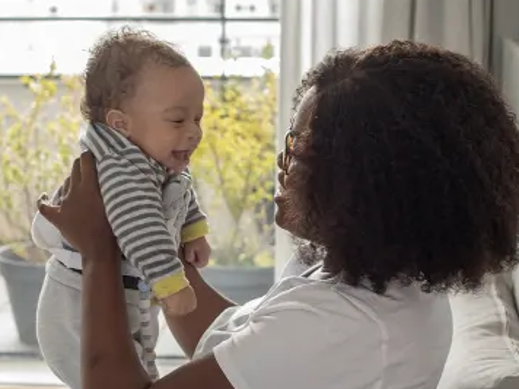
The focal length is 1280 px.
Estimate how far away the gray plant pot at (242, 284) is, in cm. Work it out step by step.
Opposite edges: (202, 276), (274, 277)
Physical span ≈ 18.8 cm
Span in pixels = √((274 - 202)² + (277 - 276)²) = 72 px
Depth = focal length × physical span / span in pixels = 1280 × 18.8 / 72 = 334.2 cm
